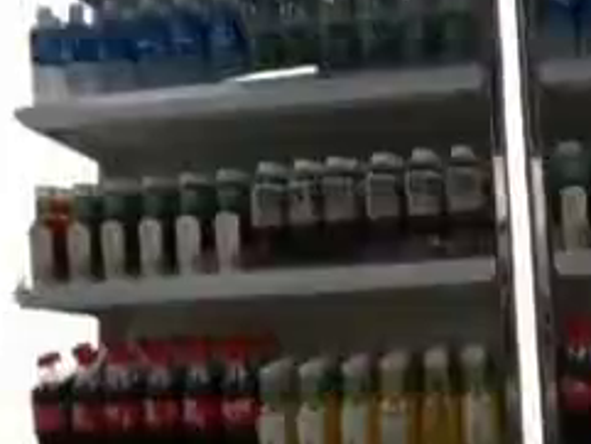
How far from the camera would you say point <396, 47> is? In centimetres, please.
152.8 centimetres
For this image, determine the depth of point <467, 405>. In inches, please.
52.8 inches
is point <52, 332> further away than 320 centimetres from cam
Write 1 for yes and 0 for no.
0
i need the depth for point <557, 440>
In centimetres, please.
120.5 centimetres
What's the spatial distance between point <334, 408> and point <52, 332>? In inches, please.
43.7 inches
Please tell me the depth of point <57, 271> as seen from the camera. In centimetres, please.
163.4 centimetres
